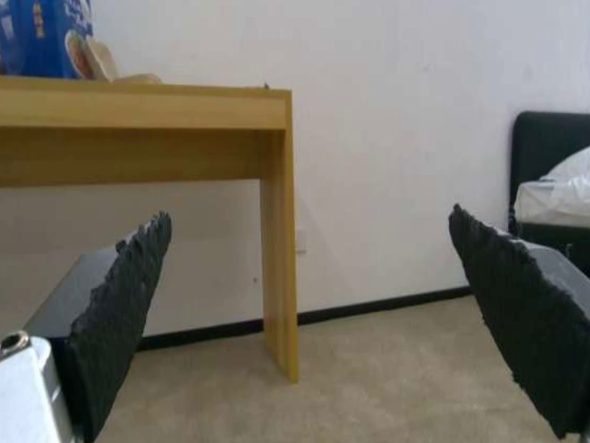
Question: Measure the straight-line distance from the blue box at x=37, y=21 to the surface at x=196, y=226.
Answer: 793 millimetres

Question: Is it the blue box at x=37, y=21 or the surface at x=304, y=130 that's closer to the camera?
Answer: The blue box at x=37, y=21

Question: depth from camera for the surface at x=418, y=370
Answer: 1282 millimetres

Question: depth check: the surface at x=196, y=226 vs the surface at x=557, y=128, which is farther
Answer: The surface at x=557, y=128

